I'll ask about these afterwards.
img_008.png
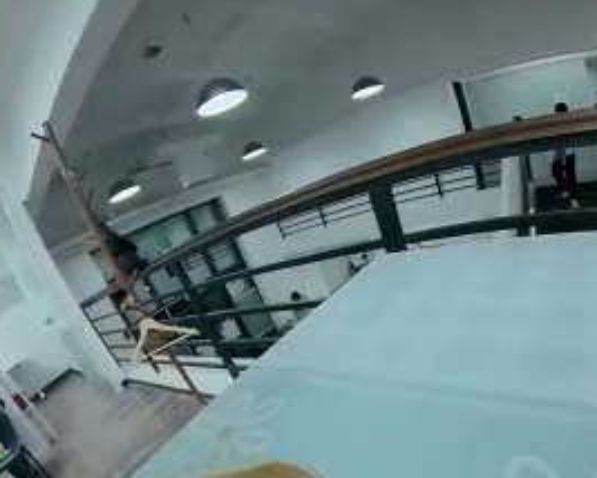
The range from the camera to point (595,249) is 19.3 inches.
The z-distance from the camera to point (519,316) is 14.9 inches.
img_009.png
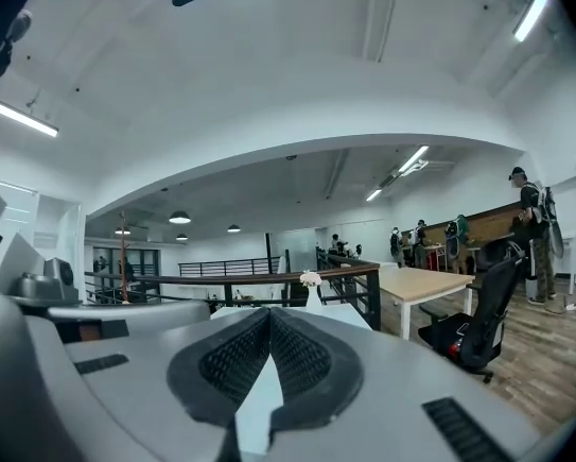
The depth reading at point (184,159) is 59.7 inches.
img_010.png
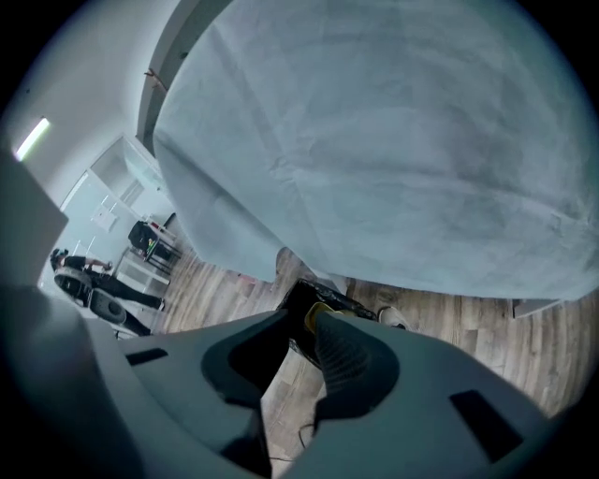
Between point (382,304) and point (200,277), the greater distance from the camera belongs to point (200,277).
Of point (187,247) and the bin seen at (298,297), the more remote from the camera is point (187,247).
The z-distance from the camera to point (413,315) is 18.8 inches.
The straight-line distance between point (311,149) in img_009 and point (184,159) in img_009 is 55.4 inches.
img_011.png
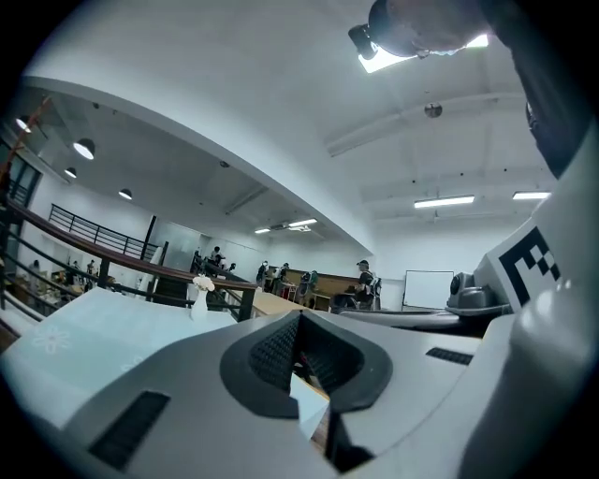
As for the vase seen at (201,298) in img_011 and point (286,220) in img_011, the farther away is point (286,220) in img_011.
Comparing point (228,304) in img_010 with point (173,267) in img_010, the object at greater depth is point (173,267) in img_010.
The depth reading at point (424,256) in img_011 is 116.1 inches.
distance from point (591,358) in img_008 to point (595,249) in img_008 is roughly 13.7 inches
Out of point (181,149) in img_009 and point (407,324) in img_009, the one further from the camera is point (181,149) in img_009.
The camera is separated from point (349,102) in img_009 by 54.0 inches.
